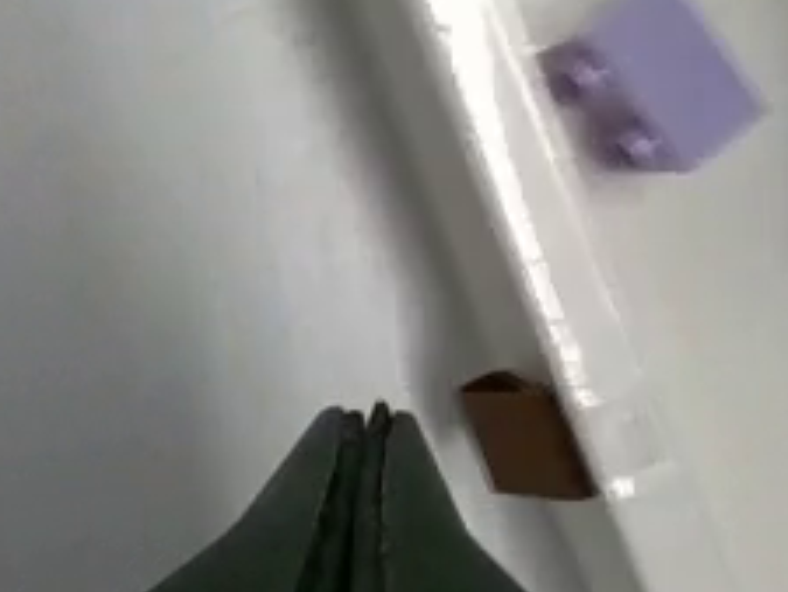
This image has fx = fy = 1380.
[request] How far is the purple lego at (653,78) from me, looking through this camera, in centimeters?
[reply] approximately 25.5 cm
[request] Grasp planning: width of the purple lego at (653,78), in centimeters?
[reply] approximately 3.1 cm
